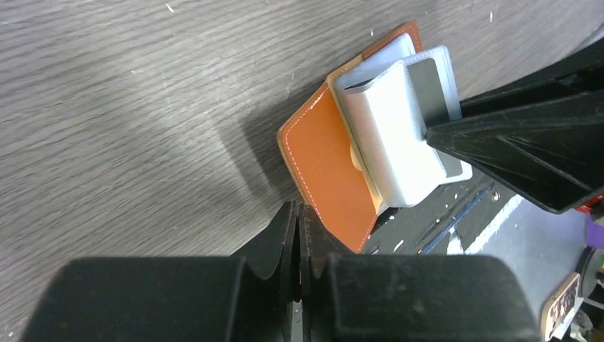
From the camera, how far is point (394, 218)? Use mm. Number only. 252
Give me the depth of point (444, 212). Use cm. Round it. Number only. 29
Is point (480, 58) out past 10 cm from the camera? Yep
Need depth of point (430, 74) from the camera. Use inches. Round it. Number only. 7
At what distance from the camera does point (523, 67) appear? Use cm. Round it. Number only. 33
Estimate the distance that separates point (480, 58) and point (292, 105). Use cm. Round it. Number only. 21
